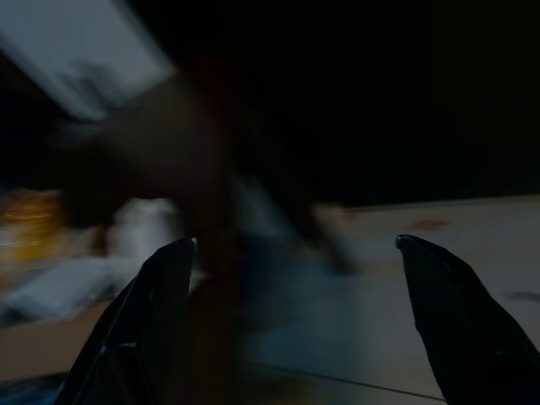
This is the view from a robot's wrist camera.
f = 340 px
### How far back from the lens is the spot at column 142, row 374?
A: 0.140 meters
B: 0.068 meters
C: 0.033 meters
B

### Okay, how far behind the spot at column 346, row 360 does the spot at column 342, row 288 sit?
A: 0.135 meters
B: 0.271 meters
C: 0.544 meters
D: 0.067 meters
A

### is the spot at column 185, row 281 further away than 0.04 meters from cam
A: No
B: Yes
B

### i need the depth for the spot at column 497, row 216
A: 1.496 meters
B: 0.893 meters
B

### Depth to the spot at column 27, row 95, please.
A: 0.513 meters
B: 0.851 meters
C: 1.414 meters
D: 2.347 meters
B

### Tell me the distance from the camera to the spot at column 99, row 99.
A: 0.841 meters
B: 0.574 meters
A

